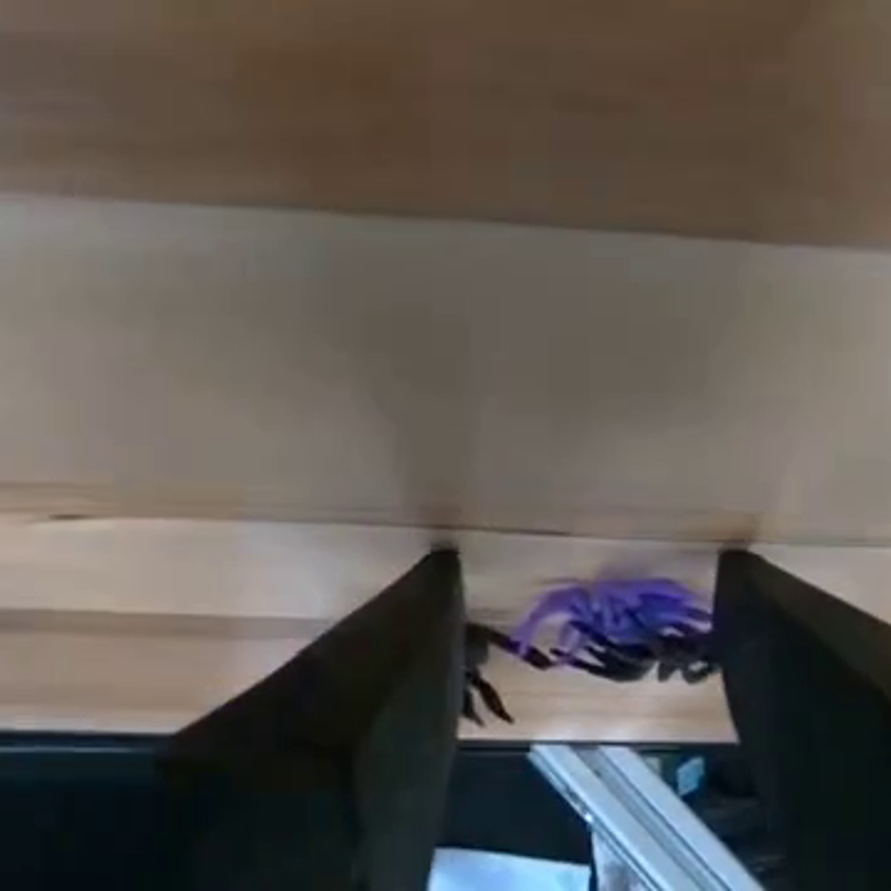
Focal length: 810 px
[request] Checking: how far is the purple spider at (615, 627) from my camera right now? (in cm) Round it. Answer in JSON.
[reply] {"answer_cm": 12}
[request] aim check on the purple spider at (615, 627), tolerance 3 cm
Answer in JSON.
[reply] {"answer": true}
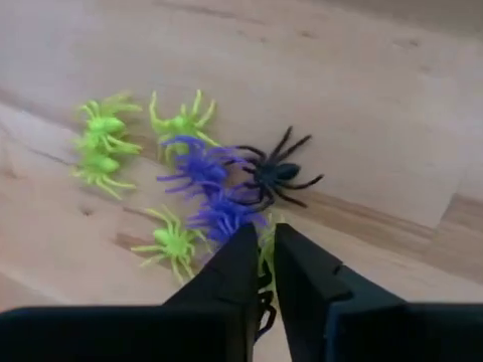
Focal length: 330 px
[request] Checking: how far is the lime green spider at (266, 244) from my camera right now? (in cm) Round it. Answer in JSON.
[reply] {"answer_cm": 12}
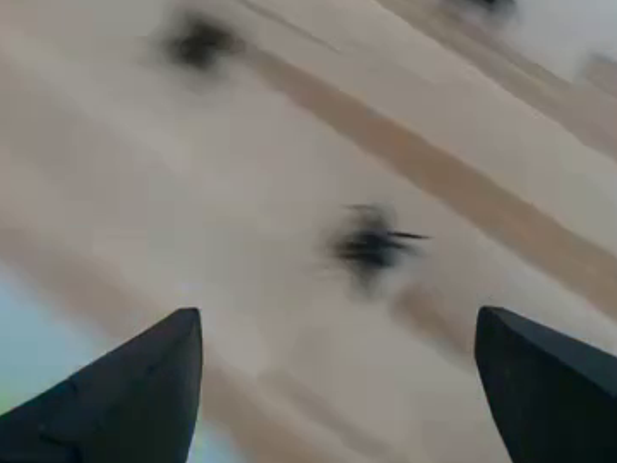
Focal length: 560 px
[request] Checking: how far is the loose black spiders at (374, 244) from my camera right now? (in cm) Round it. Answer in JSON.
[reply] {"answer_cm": 20}
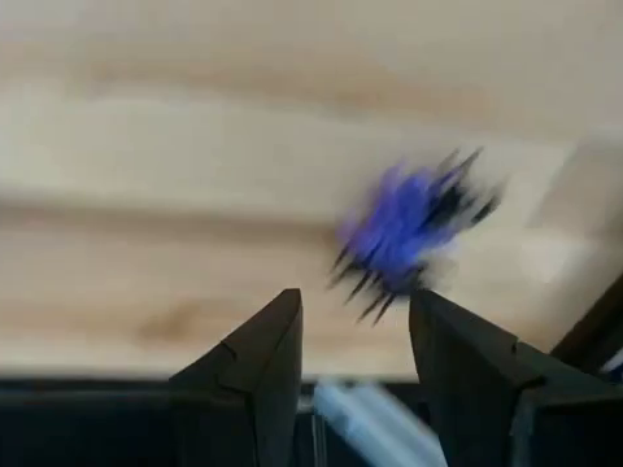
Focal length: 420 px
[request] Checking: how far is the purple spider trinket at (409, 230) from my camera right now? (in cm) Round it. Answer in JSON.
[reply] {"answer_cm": 13}
